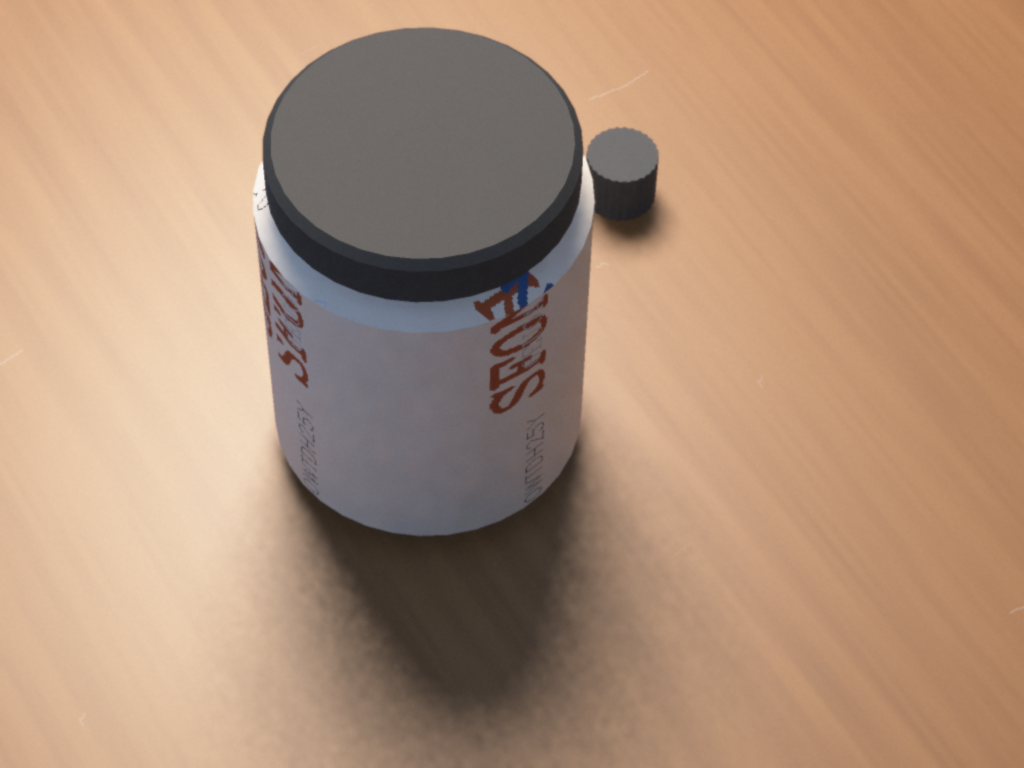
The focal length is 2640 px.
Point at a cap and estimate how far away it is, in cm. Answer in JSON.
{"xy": [623, 173], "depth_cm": 71.2}
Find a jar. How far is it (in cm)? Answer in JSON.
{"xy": [425, 278], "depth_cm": 57.7}
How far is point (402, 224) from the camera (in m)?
0.580
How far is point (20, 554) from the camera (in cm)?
65.8
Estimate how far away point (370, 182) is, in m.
0.587
